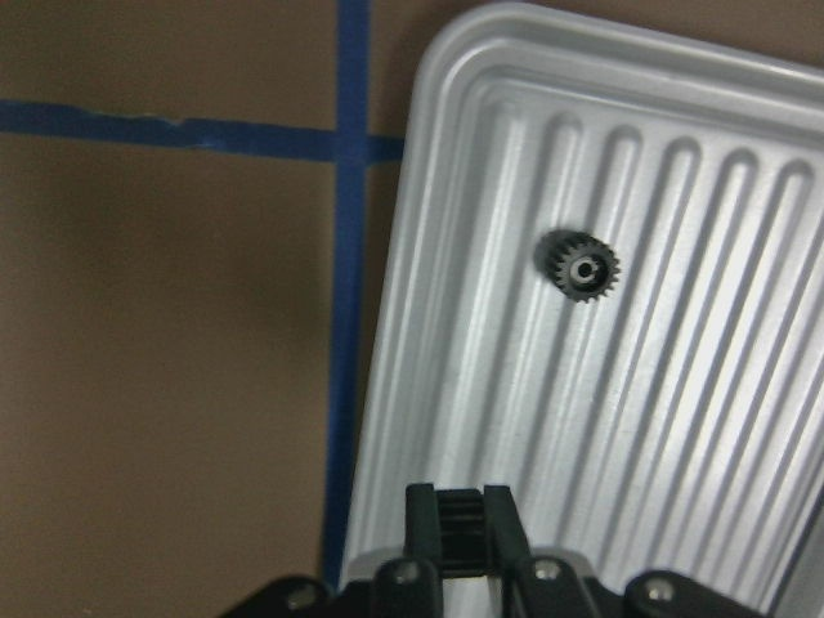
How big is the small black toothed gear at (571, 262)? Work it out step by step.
Actual size ≈ 2.4 cm
Edge pixels: (547, 251), (613, 283)
Size in the image = √((613 − 547)² + (283 − 251)²) = 73 px
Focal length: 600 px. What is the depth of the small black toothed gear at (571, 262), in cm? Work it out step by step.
Distance from the camera = focal length × actual size / size in the image = 600 × 2.4 / 73 = 19.7 cm
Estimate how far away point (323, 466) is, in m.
0.226
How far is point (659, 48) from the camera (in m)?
0.184
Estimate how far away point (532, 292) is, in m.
0.207
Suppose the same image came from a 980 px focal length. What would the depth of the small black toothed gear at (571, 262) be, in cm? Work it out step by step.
Distance from the camera = focal length × actual size / size in the image = 980 × 2.4 / 73 = 32.2 cm
